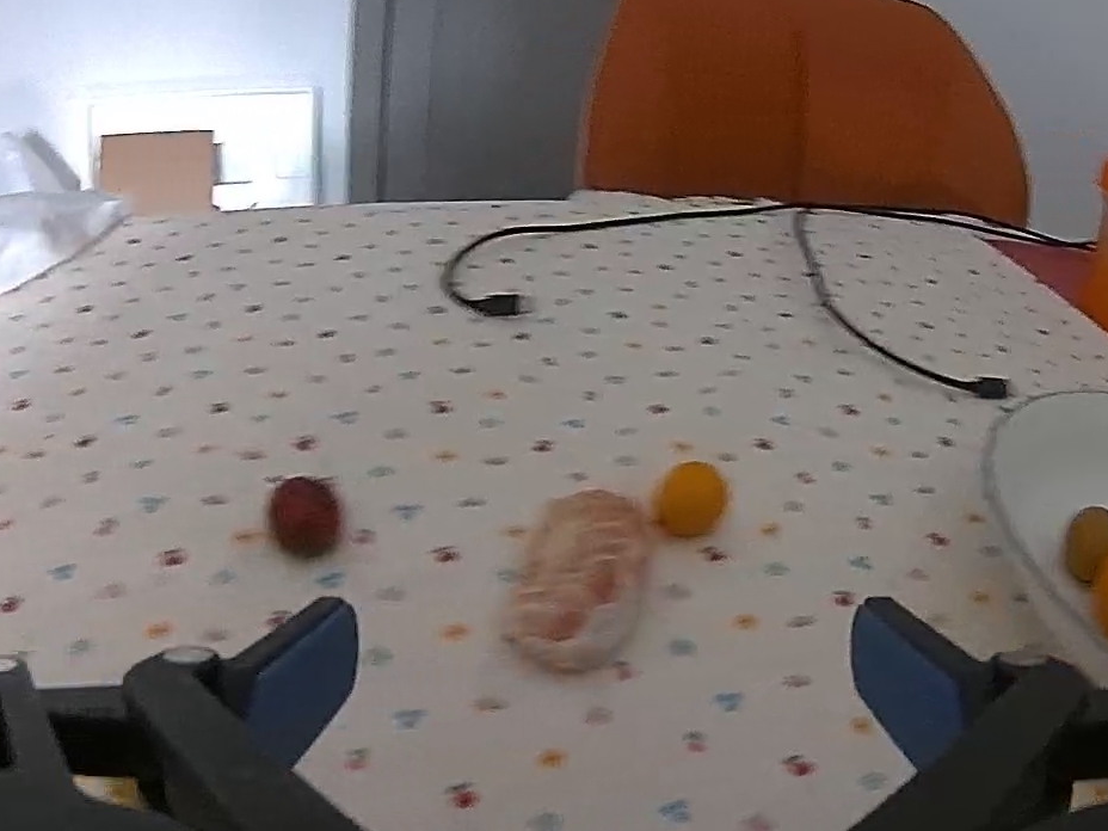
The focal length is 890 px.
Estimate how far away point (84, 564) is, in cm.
24.4
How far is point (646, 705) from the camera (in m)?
0.235
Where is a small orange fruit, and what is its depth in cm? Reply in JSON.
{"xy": [693, 498], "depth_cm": 29.2}
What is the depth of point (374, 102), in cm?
161.9
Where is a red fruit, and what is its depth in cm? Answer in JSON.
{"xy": [305, 516], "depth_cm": 25.9}
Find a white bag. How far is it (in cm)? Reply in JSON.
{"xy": [0, 235], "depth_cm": 37.1}
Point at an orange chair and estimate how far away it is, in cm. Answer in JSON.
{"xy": [800, 92], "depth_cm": 82.0}
